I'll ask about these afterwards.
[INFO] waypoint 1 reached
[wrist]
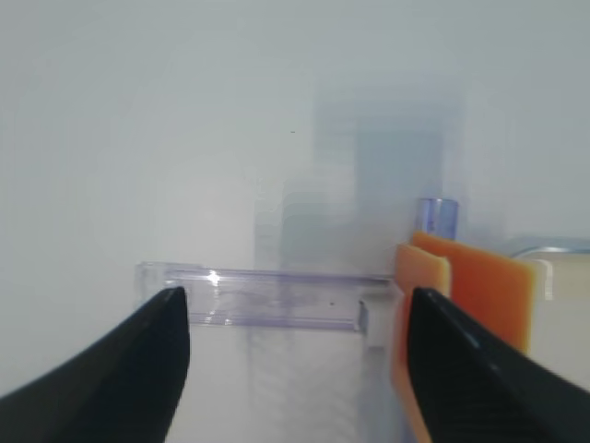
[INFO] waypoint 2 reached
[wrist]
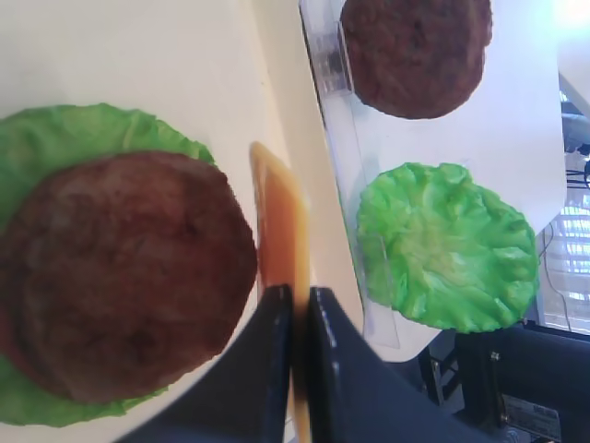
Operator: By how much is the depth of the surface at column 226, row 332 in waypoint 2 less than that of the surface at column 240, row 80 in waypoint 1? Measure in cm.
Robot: 9.0
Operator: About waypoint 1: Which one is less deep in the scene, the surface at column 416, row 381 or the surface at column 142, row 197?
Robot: surface at column 416, row 381
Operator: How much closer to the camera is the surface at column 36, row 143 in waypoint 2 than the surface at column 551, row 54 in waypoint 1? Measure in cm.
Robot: 11.2
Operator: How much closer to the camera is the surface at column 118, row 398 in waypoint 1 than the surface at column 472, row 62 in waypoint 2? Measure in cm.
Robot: 15.4
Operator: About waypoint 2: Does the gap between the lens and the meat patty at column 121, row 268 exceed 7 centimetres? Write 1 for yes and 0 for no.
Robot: 1
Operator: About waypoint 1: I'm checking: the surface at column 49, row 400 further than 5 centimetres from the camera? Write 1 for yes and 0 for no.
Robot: 1
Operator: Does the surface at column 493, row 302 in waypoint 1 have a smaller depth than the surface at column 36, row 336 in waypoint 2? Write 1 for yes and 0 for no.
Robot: 0
